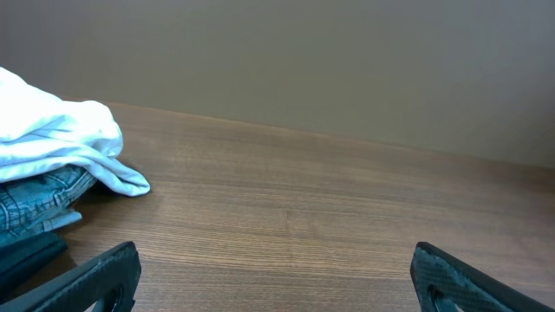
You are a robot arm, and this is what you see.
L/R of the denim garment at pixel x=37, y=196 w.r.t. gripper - Left.
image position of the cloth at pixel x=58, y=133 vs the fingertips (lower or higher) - Higher.
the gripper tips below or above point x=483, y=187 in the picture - Below.
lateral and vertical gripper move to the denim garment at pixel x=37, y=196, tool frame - 0.211 m left, 0.067 m down.
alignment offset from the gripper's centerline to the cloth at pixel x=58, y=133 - 0.206 m left, 0.023 m down.
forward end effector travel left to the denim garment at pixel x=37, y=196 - 0.133 m.
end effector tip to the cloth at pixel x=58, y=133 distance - 0.270 m.
